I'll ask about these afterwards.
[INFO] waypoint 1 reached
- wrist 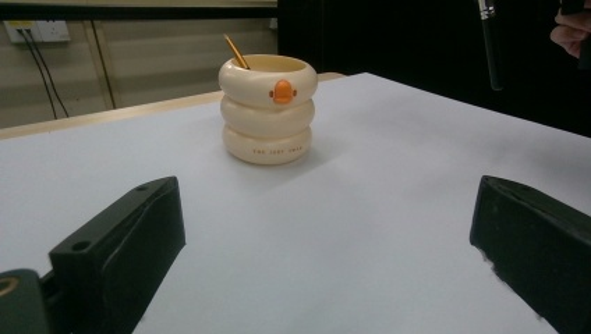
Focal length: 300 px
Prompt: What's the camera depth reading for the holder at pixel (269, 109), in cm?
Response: Roughly 28.9 cm.

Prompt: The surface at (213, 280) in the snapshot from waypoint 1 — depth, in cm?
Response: The camera is 19.8 cm from the surface at (213, 280) in the snapshot from waypoint 1.

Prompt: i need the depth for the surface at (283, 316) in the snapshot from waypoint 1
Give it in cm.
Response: Maybe 18.0 cm.

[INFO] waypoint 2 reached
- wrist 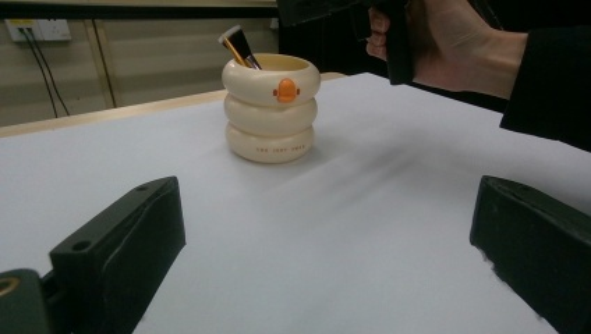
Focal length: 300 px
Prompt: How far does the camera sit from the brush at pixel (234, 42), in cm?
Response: 30.5 cm from the camera.

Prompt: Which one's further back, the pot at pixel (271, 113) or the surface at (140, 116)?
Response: That would be the surface at (140, 116).

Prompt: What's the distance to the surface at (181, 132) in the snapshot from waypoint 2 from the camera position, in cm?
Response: I'd estimate 37.5 cm.

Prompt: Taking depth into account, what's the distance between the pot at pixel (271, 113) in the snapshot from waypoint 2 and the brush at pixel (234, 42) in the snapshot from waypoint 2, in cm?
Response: Roughly 8.4 cm.

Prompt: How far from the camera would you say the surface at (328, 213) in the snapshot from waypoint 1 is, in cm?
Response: Its depth is about 26.4 cm.

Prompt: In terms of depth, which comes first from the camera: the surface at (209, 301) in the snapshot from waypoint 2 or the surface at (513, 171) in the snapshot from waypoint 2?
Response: The nearer one is the surface at (209, 301) in the snapshot from waypoint 2.

